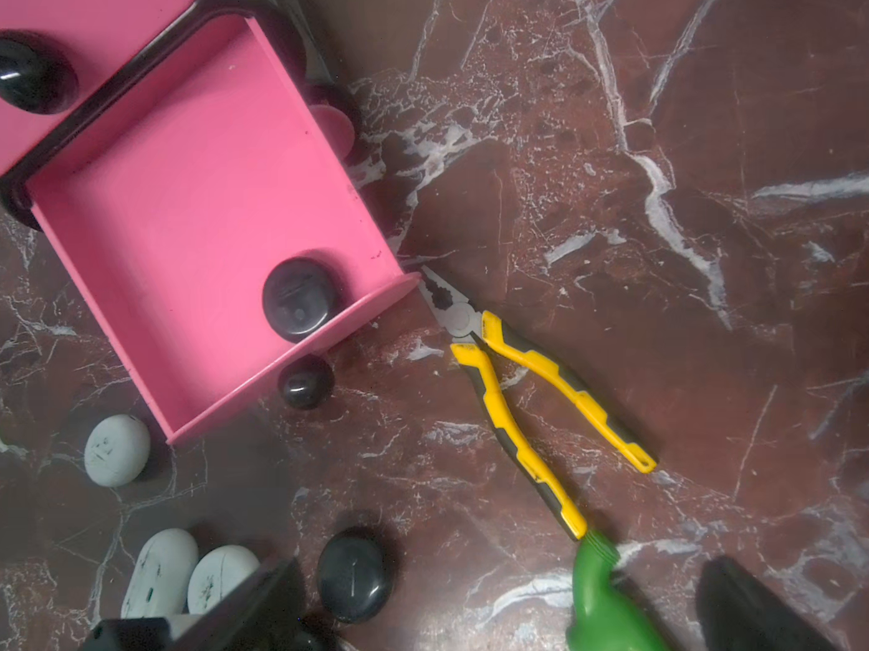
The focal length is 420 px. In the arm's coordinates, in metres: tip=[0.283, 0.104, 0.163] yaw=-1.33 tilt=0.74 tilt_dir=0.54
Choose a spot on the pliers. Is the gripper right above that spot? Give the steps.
Pliers: at (479, 334)
Spot straight below the gripper: (564, 503)
Offset right in the picture ~ -0.048 m
Offset up in the picture ~ 0.089 m
Picture right, in the arm's axes = (cos(yaw), sin(yaw)) = (cos(-1.33), sin(-1.33)) = (0.238, -0.971)
Picture up, in the arm's axes = (-sin(yaw), cos(yaw)) = (0.971, 0.238)
Move = offset right * picture right + offset up * picture up = -0.048 * (0.238, -0.971) + 0.089 * (0.971, 0.238) = (0.075, 0.068) m
New position = tip + move = (0.283, 0.104) + (0.075, 0.068) = (0.358, 0.172) m
Distance to move = sqrt(0.075**2 + 0.068**2) = 0.101 m
Lined up (within 0.02 m)? 0.101 >= 0.02, so no
